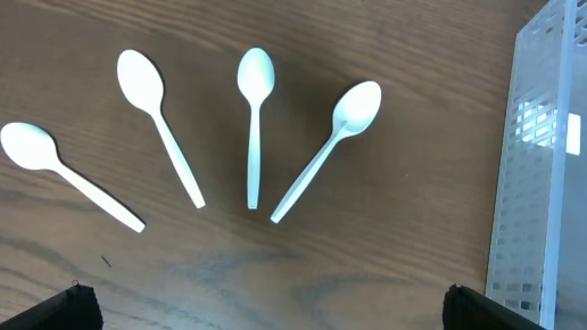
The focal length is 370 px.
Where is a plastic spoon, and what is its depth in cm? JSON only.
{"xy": [139, 76], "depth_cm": 35.4}
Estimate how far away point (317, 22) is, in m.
0.395
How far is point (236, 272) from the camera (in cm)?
32.9
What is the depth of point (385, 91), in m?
0.380
